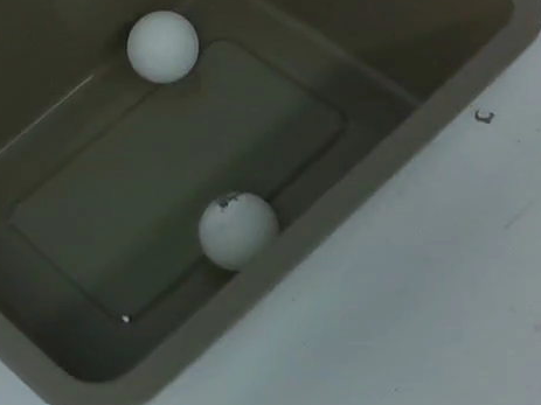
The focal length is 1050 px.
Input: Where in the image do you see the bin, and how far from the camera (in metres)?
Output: (x=97, y=397), 0.40 meters
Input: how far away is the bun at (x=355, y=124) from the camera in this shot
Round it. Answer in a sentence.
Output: I can't tell, because I don't see any bun.
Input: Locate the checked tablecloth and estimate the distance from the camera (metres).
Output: This image doesn't seem to have a checked tablecloth in it.
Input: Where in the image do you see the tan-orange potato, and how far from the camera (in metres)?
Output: I can't spot any tan-orange potato.
